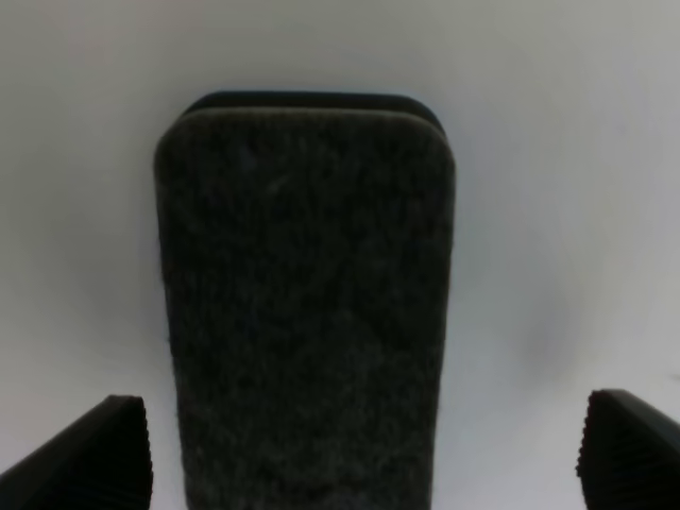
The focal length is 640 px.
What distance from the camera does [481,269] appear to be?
11.4cm

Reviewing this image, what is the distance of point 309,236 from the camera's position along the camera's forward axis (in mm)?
102

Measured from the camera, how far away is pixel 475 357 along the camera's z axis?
0.122 meters

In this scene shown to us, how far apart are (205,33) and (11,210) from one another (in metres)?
0.047

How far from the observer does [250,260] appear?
104 mm

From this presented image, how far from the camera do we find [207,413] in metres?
0.117

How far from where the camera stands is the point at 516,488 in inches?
5.26

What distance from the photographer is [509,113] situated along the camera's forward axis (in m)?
0.102

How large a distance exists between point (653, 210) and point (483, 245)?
1.15 inches

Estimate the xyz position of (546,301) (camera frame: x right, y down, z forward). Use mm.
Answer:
(36, 8, 116)

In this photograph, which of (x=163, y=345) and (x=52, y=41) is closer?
(x=52, y=41)

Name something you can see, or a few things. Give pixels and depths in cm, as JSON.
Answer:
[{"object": "dark felt eraser block", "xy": [302, 307], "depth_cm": 10.7}]

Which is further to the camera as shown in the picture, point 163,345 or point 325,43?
point 163,345

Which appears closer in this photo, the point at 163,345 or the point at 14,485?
the point at 14,485

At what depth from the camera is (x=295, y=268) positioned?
0.104 meters

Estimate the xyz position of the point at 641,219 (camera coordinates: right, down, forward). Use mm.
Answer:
(51, -7, 111)

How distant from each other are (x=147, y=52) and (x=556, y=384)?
9.4 centimetres

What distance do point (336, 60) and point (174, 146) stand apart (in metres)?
0.029
